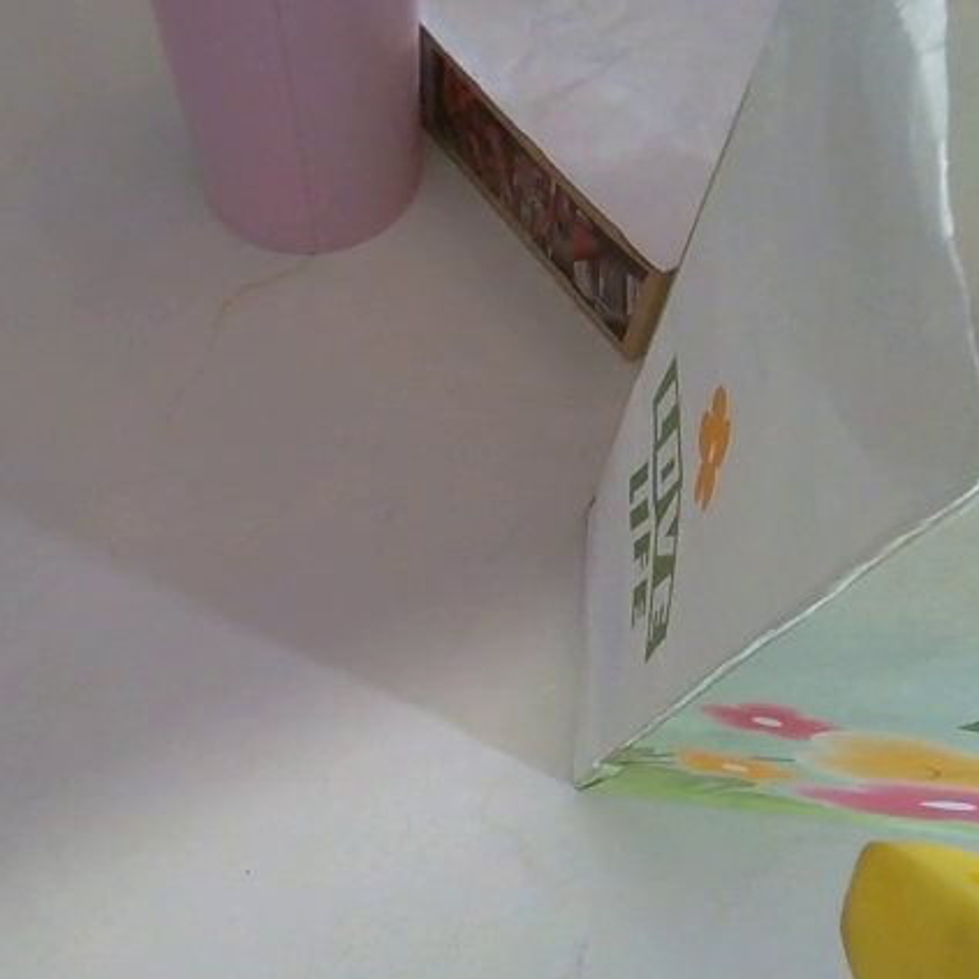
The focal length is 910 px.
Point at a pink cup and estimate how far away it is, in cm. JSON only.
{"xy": [295, 86], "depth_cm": 33.4}
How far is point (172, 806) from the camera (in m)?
0.322
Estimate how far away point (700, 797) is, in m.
0.300
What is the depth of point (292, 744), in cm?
32.9
